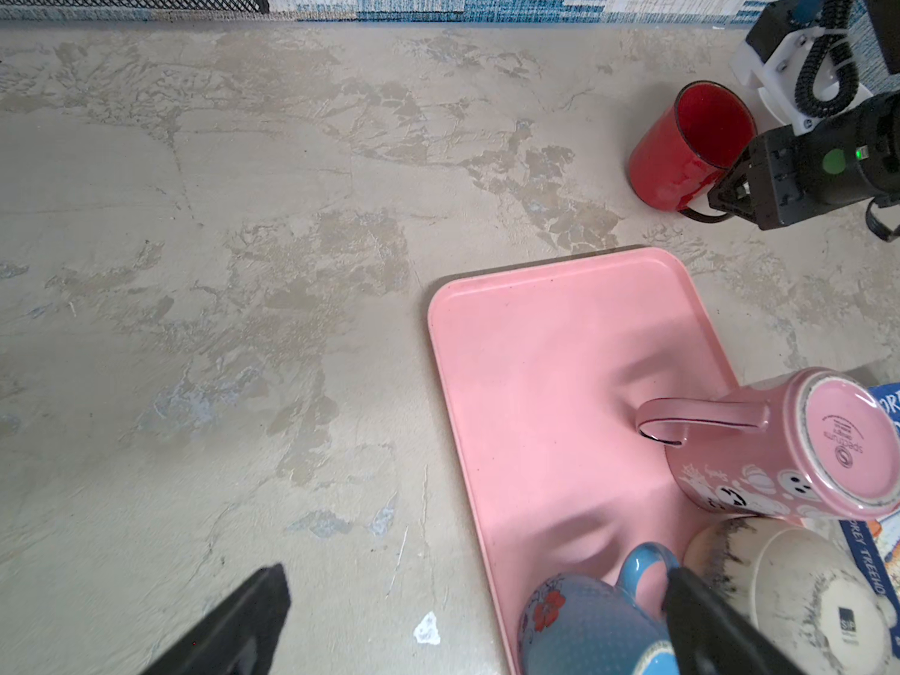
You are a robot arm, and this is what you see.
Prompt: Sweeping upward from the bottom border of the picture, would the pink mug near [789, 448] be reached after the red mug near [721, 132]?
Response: No.

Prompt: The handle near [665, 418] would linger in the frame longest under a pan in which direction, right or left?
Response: Right.

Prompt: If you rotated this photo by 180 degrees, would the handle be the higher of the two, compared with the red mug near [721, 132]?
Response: Yes.

